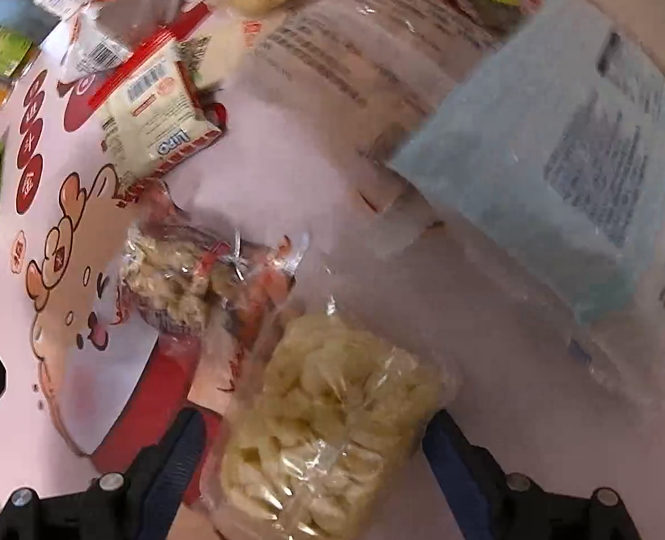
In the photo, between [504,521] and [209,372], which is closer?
[504,521]

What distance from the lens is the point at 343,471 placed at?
0.337 ft

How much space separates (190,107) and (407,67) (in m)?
0.112

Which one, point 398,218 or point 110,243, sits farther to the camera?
point 110,243

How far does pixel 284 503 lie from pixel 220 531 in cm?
7.7

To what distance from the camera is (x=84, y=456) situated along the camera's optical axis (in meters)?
0.168

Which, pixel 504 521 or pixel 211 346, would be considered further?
pixel 211 346

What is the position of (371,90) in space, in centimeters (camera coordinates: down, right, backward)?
(-6.4, 1.4, -10.9)

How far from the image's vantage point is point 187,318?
0.135 meters

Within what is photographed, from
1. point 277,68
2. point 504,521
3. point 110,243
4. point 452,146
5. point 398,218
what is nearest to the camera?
point 504,521

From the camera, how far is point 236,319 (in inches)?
6.09

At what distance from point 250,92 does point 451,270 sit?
145 millimetres

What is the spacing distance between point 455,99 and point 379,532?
17.5 centimetres

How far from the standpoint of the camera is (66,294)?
190mm

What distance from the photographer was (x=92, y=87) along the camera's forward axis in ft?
0.747

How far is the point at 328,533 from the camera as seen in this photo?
9.8cm

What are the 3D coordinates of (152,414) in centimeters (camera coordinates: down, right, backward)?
(7.7, -9.9, -15.8)

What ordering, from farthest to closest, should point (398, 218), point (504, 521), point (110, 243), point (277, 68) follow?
1. point (110, 243)
2. point (398, 218)
3. point (277, 68)
4. point (504, 521)

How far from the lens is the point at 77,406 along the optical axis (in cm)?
17.5

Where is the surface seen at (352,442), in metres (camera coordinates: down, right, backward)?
(0.057, 0.007, -0.105)

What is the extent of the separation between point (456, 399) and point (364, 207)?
0.297 feet

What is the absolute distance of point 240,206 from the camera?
164 mm

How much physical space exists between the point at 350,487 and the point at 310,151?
14.5 cm
